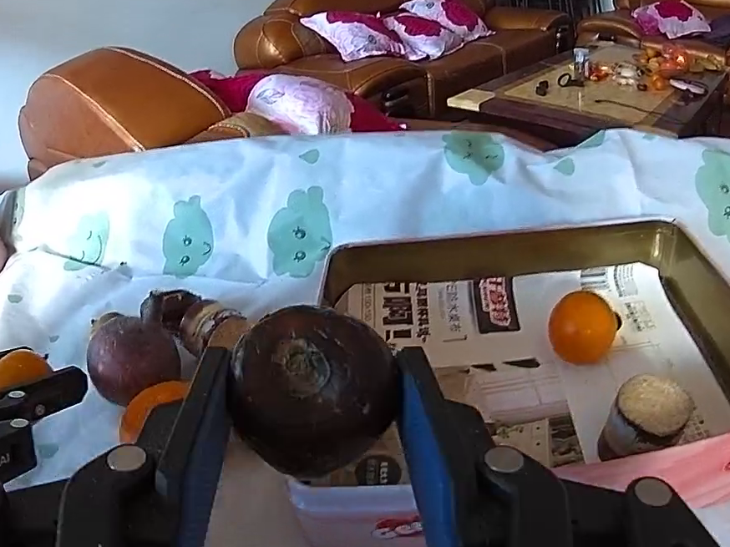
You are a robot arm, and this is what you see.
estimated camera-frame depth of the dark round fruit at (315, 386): 10.2cm
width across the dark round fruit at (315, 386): 3.6cm
